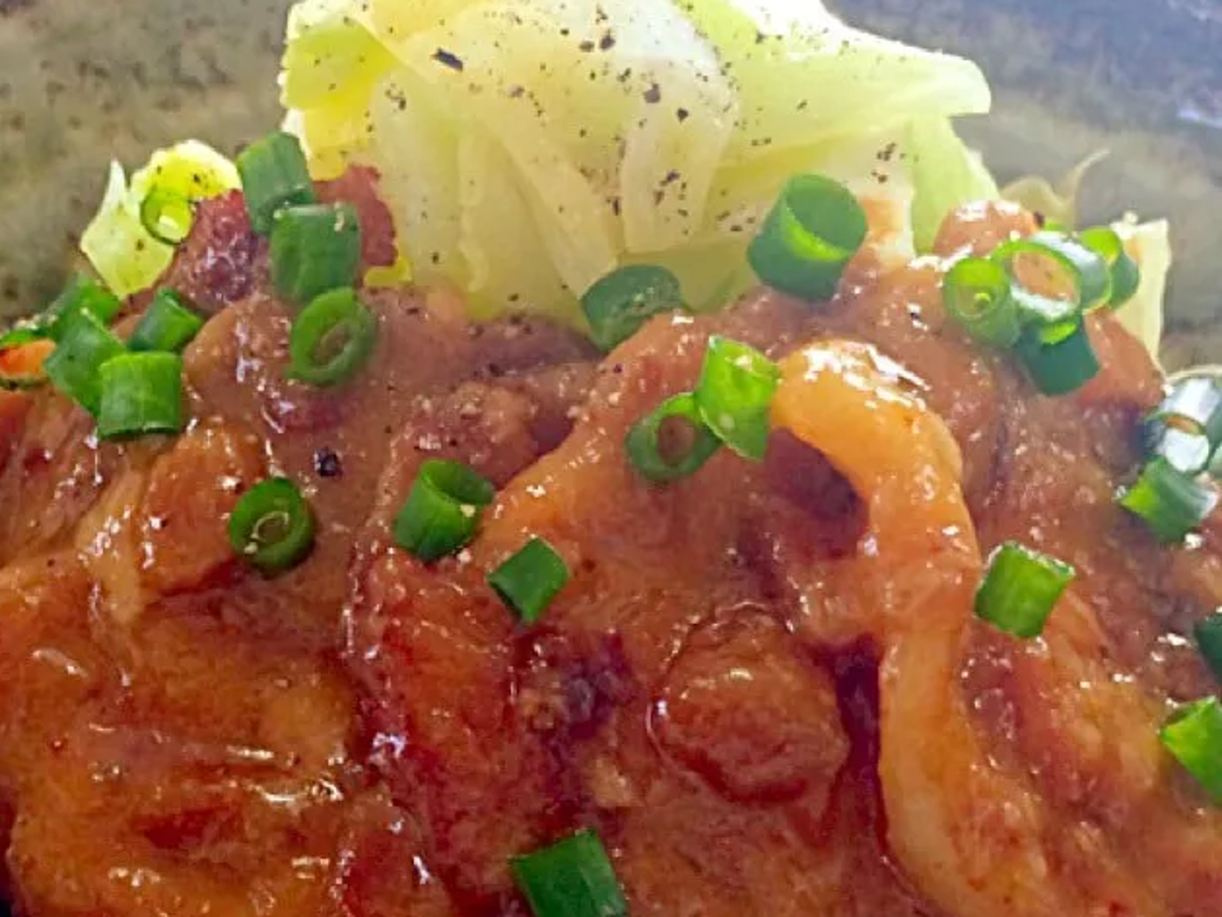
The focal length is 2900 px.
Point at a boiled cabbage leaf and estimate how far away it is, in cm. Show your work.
Location: (609, 107)
Edges: (282, 84), (987, 107)
Span in pixels = sqrt((987 - 282)^2 + (107 - 84)^2) = 705 px
True span: about 6.9 cm
Distance from the camera = focal length * true span / span in pixels = 2900 * 6.9 / 705 = 28.4 cm
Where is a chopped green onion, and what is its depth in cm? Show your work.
Location: (809, 237)
Edges: (780, 290), (840, 183)
Span in pixels = sqrt((840 - 780)^2 + (290 - 183)^2) = 123 px
True span: about 1.1 cm
Distance from the camera = focal length * true span / span in pixels = 2900 * 1.1 / 123 = 25.9 cm
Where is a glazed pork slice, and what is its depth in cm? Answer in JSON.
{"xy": [181, 696], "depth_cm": 26.5}
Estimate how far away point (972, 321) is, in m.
0.266
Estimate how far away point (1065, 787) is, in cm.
25.0
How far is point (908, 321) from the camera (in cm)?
26.8
